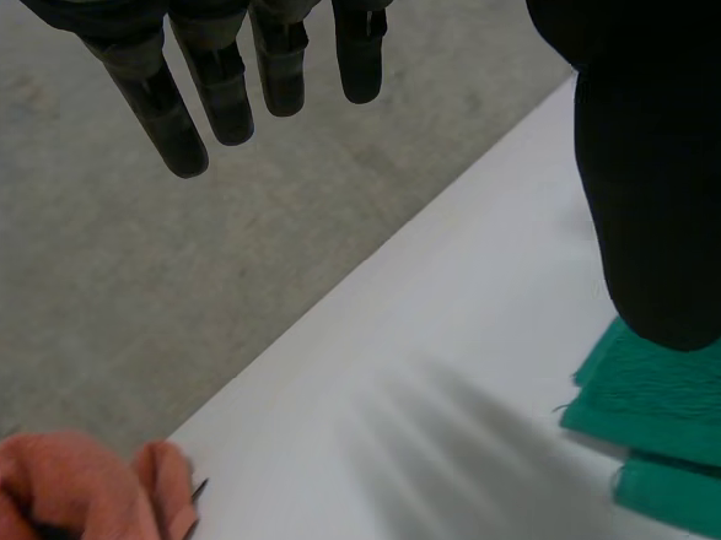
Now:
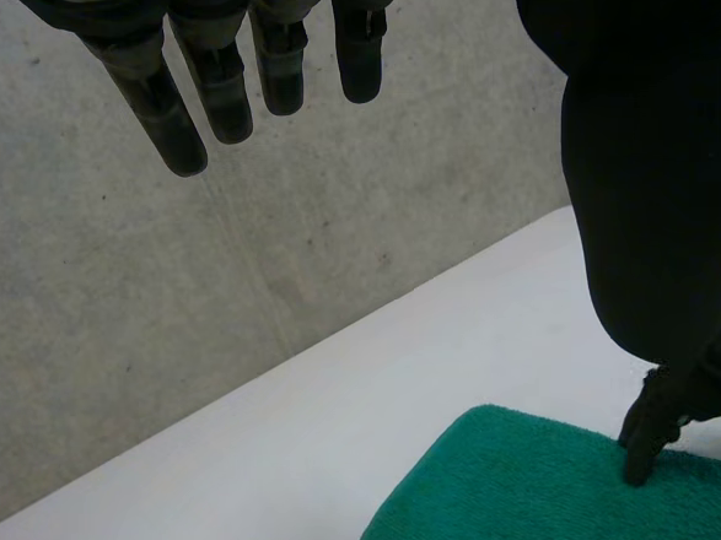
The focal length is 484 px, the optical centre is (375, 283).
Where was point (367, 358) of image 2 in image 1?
[481, 202]
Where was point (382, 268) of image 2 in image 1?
[472, 112]
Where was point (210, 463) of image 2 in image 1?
[344, 336]
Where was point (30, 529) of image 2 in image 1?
[200, 428]
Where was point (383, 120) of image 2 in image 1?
out of view
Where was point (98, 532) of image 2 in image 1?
[258, 416]
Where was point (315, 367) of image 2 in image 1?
[425, 229]
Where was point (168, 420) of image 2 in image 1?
[293, 315]
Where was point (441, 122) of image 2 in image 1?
out of view
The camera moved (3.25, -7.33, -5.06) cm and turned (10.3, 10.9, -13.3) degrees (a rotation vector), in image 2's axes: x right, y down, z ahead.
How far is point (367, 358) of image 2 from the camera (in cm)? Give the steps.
In image 1: (481, 202)
Lens distortion: small
With the camera's turn undone = (481, 202) rotated by (-10.3, -10.9, 13.3) degrees = (392, 305)
Disparity in y = 305 - 358 = -53 px
Pixels from centre = 305 - 283 = 22 px
Depth = (focal length * move down - pixels from centre * move ahead) / disparity = (484 * (-7.33) - 22 * (-5.06)) / (-53) = (-3547.72 - (-111.32)) / (-53) = -3436.4 / (-53) = 64.8 cm
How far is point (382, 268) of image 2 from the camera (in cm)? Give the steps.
In image 1: (472, 112)
Lens distortion: small
With the camera's turn undone = (472, 112) rotated by (-10.3, -10.9, 13.3) degrees = (402, 222)
Disparity in y = 222 - 268 = -46 px
Pixels from centre = 222 - 283 = -61 px
Depth = (focal length * move down - pixels from centre * move ahead) / disparity = (484 * (-7.33) - (-61) * (-5.06)) / (-46) = (-3547.72 - 308.66) / (-46) = -3856.38 / (-46) = 83.8 cm
